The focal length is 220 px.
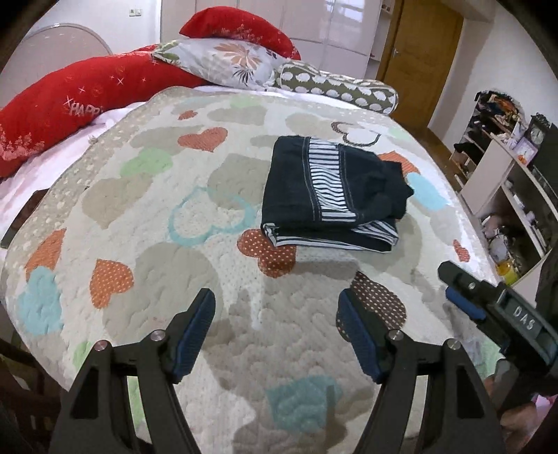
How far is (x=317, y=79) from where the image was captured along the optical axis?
0.539 m

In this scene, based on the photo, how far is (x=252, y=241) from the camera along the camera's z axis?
214 mm

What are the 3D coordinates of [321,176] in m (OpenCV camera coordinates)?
(0.049, -0.064, 0.228)

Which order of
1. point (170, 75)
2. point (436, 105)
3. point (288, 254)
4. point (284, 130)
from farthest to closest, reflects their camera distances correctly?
1. point (436, 105)
2. point (170, 75)
3. point (284, 130)
4. point (288, 254)

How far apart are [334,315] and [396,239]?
0.115 meters

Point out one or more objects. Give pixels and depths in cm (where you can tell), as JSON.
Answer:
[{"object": "floral pillow", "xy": [230, 63], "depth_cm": 49.5}, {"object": "wooden door", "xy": [425, 49]}, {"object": "spotted bolster", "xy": [342, 91], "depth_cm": 55.1}, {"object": "heart-patterned bedspread", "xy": [174, 224], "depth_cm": 21.6}, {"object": "dark navy pants", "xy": [331, 196], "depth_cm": 21.6}]

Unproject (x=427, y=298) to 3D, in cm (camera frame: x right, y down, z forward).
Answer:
(16.8, 7.1, 19.0)

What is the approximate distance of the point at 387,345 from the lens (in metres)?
0.067

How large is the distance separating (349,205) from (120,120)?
53.8 cm

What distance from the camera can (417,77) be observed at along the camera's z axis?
1701 millimetres

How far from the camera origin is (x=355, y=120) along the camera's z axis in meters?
0.488

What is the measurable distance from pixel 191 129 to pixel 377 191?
0.349 metres

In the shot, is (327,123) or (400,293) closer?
(400,293)

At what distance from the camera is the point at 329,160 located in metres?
0.242

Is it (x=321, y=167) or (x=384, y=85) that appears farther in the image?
(x=384, y=85)

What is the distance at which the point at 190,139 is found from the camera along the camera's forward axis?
33.4 centimetres

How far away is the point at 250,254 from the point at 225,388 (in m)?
0.124

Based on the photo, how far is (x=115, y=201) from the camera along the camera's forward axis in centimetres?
22.8
